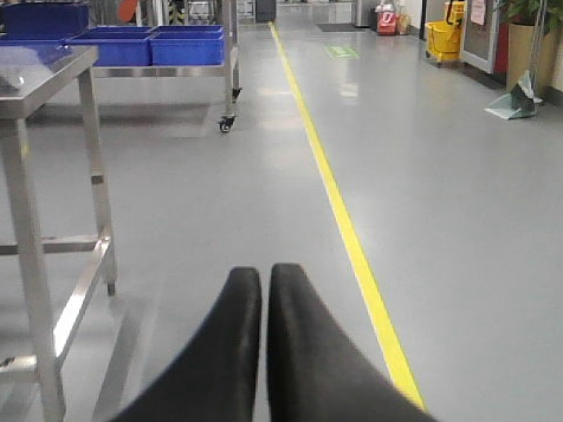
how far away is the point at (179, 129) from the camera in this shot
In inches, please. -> 135.1 in.
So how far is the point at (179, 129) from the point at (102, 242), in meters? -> 1.779 m.
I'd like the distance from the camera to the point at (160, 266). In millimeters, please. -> 2005 mm.
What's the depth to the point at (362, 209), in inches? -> 95.4 in.
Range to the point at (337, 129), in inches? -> 135.3 in.
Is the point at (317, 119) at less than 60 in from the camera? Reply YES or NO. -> NO.
